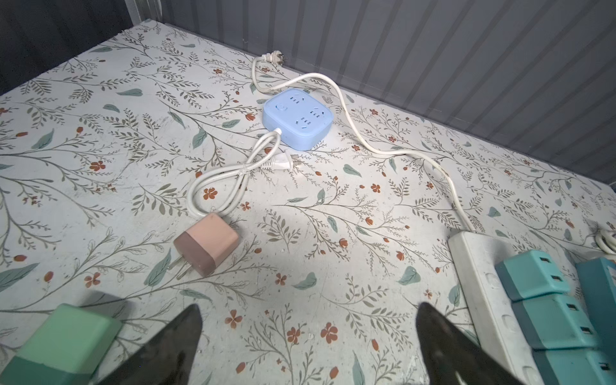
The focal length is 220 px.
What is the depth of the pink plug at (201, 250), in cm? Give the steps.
True size: about 4.4 cm
Endpoints: (183, 232), (217, 266)
Size in pixels = sqrt((217 - 183)^2 + (266 - 232)^2) = 48 px
Depth = focal length * true size / size in pixels = 220 * 4.4 / 48 = 20.2 cm
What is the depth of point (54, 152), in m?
0.247
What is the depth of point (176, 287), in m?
0.205
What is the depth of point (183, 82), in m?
0.364
